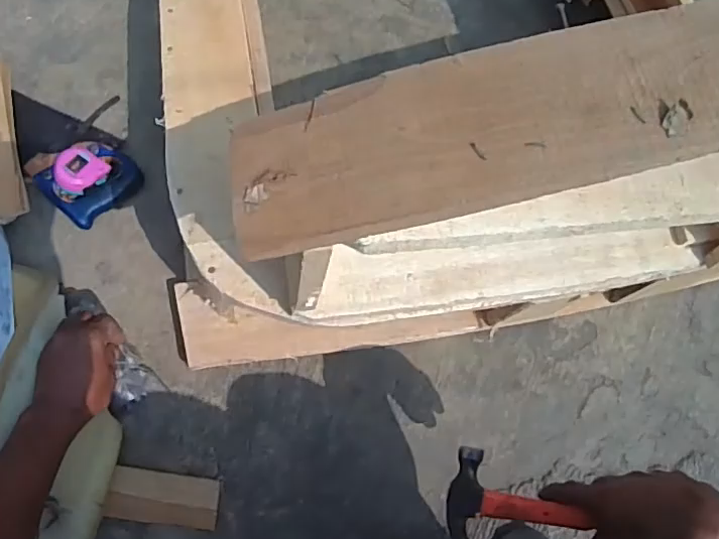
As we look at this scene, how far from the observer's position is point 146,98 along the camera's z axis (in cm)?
76.6

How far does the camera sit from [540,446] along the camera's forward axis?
729 millimetres

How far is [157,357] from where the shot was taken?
0.68 m

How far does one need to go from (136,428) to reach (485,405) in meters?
0.41

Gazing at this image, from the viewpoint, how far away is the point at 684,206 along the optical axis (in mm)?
453

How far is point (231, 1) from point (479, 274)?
415mm

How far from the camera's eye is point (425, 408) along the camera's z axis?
2.338 feet

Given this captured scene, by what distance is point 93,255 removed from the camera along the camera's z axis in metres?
0.70

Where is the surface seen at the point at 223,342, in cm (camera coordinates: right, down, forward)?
(-14.8, 8.1, 66.5)

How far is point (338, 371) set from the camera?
71.1 centimetres

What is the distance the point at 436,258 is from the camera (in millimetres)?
578

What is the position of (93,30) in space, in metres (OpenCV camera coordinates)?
(-0.373, -0.344, 0.780)

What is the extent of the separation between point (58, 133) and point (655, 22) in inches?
27.39

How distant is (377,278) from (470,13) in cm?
54.4

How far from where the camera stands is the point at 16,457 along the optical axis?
42.6 centimetres

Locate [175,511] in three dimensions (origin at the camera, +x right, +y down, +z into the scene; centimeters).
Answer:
(-18.3, 26.0, 60.0)

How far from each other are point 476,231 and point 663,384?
544mm

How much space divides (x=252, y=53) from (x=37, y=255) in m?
0.35
